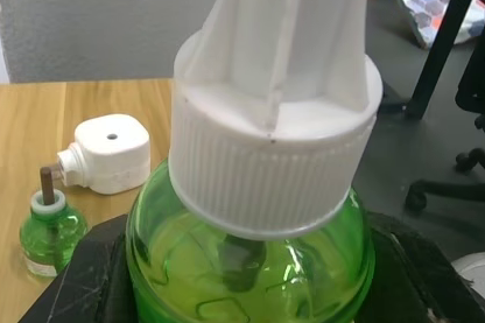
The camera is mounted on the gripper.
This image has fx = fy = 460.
Tell me how wide the mosquito repellent heater at pixel x=109, y=153 is. (Unit: metres) Answer in JSON. -> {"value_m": 0.066}
Looking at this photo, what's the depth of the mosquito repellent heater at pixel x=109, y=153, in metres? Answer in JSON. -> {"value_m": 0.328}
